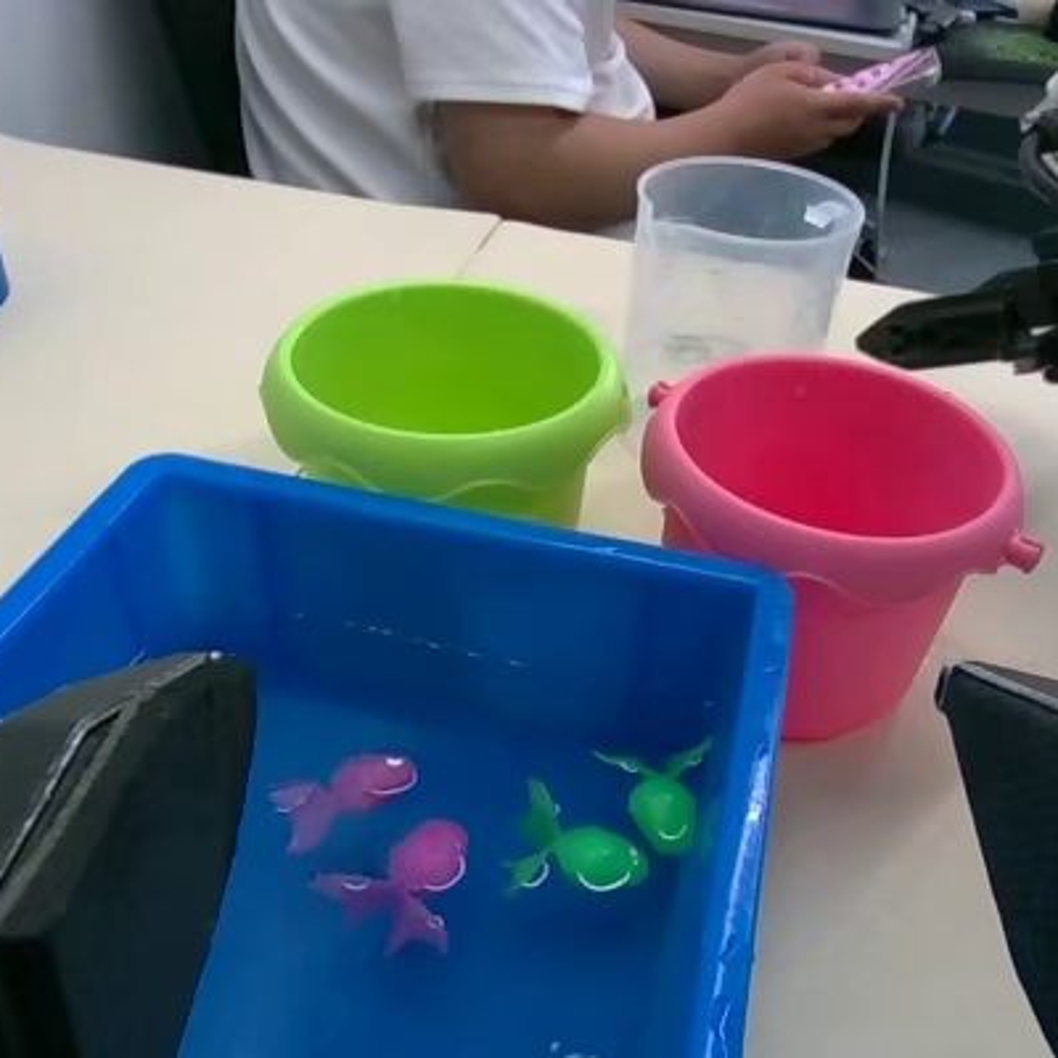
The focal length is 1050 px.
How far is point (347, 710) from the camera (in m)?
0.336
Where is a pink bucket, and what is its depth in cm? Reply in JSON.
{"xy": [842, 474], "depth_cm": 37.7}
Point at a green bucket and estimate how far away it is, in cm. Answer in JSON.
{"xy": [458, 395], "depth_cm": 40.0}
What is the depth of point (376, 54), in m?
0.869
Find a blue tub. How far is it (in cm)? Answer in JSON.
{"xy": [495, 649], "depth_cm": 30.9}
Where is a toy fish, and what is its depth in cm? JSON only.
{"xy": [371, 778], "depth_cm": 31.5}
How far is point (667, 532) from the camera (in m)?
0.340
